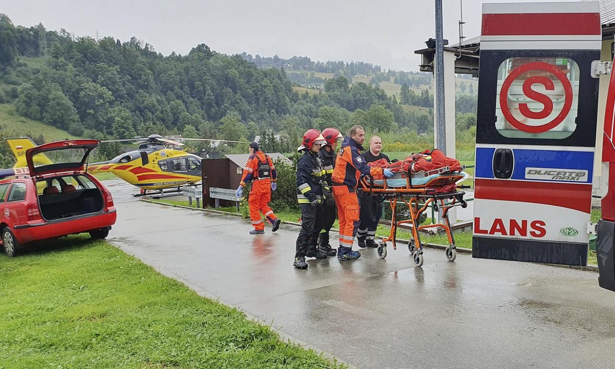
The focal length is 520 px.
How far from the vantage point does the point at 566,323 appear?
16.4 ft

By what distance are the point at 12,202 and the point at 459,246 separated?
8236 mm

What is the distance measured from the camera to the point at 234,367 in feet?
13.5

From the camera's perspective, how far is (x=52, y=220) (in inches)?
389

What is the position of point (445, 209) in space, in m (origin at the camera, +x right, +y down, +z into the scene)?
(1.99, 0.35, 7.54)

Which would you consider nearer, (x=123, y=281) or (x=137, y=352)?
(x=137, y=352)

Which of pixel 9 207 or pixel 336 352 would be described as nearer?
pixel 336 352

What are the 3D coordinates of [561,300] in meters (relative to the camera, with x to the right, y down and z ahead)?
(2.78, 1.27, 5.72)

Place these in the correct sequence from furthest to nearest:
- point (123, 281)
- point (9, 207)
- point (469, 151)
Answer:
point (469, 151) → point (9, 207) → point (123, 281)

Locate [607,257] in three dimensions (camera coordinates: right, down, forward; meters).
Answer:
(2.28, 0.55, 3.97)

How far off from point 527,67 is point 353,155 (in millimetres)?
3231

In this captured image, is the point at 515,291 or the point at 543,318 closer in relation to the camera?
the point at 543,318

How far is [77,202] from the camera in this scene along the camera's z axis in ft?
36.8

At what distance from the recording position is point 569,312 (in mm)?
5309

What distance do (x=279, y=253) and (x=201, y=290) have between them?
8.08 ft

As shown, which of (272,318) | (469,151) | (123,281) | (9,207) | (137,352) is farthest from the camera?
(469,151)

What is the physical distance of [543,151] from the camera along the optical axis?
483cm

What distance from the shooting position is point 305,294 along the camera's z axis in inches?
251

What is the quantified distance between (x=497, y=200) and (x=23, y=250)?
30.4 feet

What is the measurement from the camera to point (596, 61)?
463 centimetres

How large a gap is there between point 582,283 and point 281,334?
150 inches

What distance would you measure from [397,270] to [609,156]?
3882 millimetres

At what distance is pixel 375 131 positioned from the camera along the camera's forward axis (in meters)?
33.0
